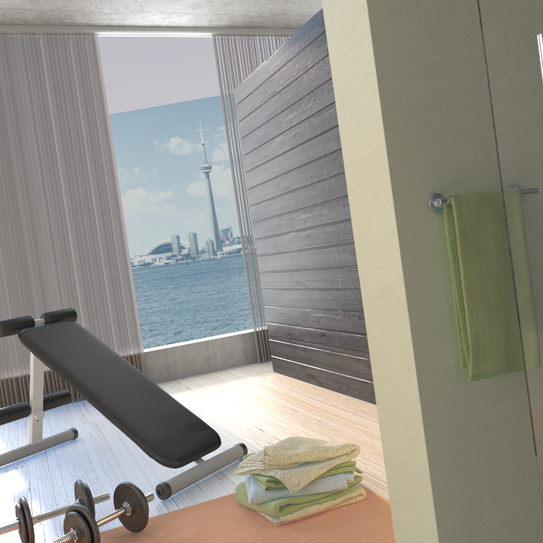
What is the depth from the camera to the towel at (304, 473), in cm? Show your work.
Edges: (239, 464), (353, 461)
Physical size across the line of sight ≈ 41.8 cm
Size in pixels = √((353 − 239)² + (464 − 461)²) = 114 px
Focal length ≈ 630 px
Depth = focal length × physical size ÷ size in pixels = 630 × 41.8 ÷ 114 = 231.0 cm
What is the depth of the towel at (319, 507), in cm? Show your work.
Edges: (268, 520), (365, 492)
Physical size across the line of sight ≈ 36.1 cm
Size in pixels = √((365 − 268)² + (520 − 492)²) = 101 px
Depth = focal length × physical size ÷ size in pixels = 630 × 36.1 ÷ 101 = 225.2 cm
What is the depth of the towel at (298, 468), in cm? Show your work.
Edges: (235, 473), (360, 448)
Physical size across the line of sight ≈ 45.8 cm
Size in pixels = √((360 − 235)² + (473 − 448)²) = 127 px
Depth = focal length × physical size ÷ size in pixels = 630 × 45.8 ÷ 127 = 227.2 cm
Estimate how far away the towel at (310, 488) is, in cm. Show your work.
Edges: (244, 480), (353, 480)
Physical size across the line of sight ≈ 39.6 cm
Size in pixels = 353 − 244 = 109 px
Depth = focal length × physical size ÷ size in pixels = 630 × 39.6 ÷ 109 = 228.9 cm
